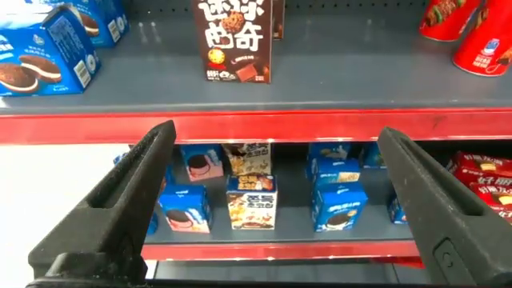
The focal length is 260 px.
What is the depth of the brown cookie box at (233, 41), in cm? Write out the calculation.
True span ≈ 9.0 cm
Endpoints: (198, 41), (271, 41)
Span in pixels = 271 − 198 = 73 px
Depth = focal length × true span ÷ span in pixels = 260 × 9.0 ÷ 73 = 32.1 cm
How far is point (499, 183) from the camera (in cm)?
64.2
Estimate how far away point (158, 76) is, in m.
0.379
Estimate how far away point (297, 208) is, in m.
0.700
